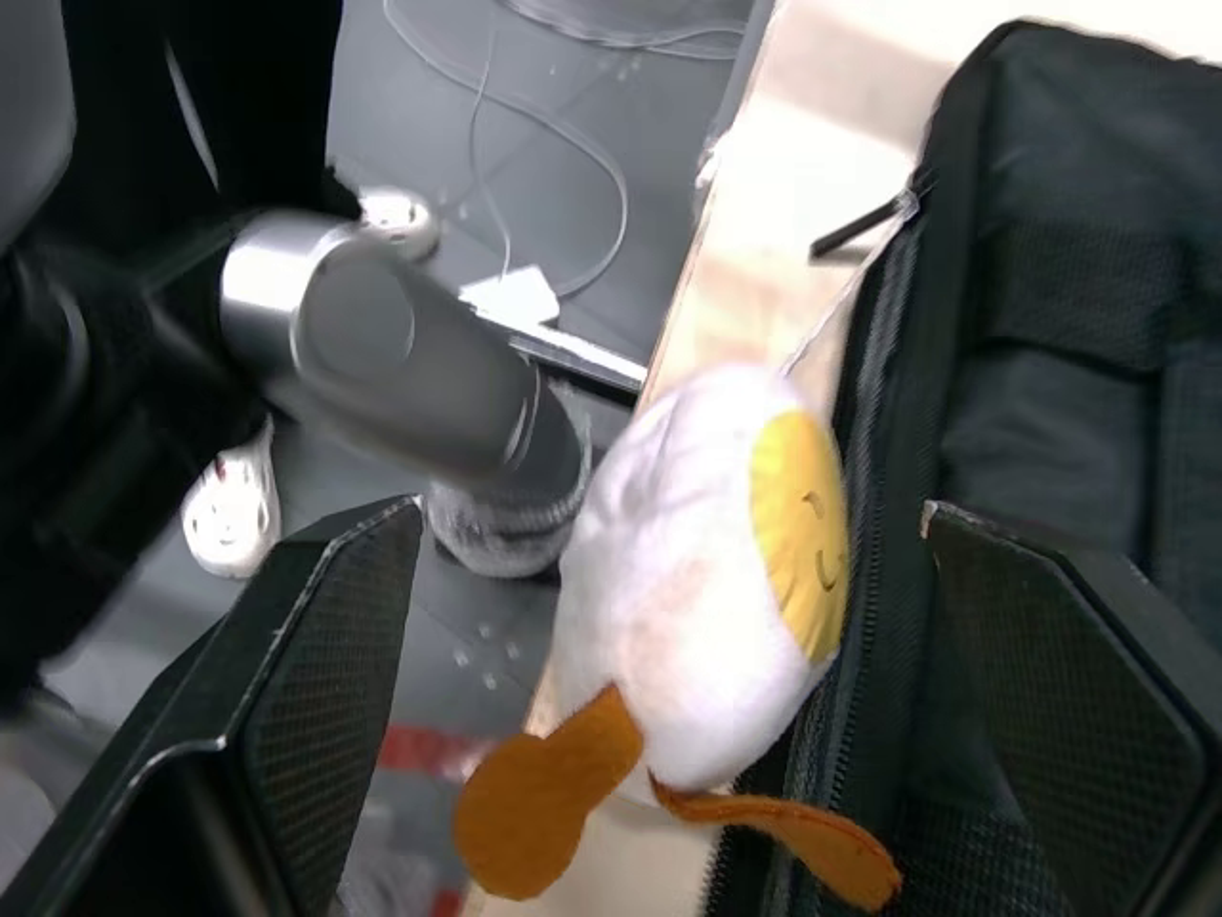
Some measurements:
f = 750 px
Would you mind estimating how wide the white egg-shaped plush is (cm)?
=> 6.8 centimeters
